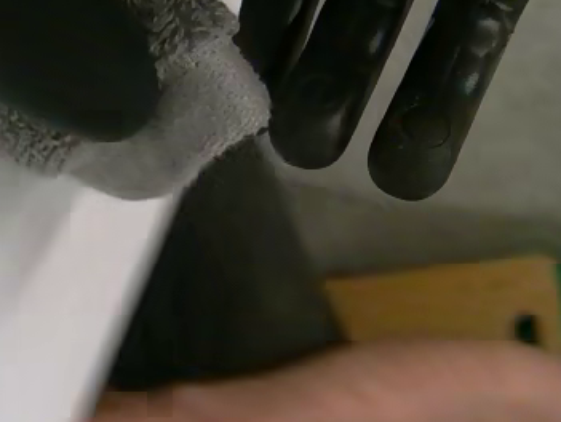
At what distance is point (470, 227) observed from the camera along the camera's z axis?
101.0cm

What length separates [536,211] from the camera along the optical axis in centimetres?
97.0

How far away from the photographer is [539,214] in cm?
97.0

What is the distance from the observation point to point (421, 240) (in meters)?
1.038

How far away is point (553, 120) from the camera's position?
0.915 metres

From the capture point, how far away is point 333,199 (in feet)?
3.415

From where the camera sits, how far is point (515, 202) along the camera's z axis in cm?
96.9
